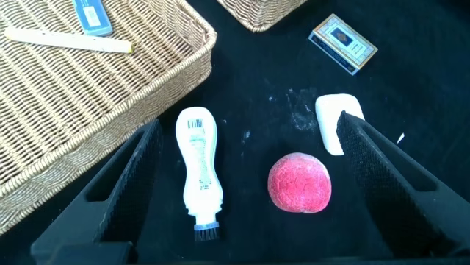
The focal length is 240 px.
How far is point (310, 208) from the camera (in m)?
0.241
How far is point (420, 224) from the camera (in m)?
0.069
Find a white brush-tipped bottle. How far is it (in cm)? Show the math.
Pixel: (196, 127)
Endpoints: (193, 108), (209, 239)
Apparent size = √((209 − 193)² + (239 − 108)²) = 132 px
Physical size ≈ 14.6 cm
Distance from the camera = focal length × physical size / apparent size = 240 × 14.6 / 132 = 26.5 cm
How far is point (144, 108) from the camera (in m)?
0.269
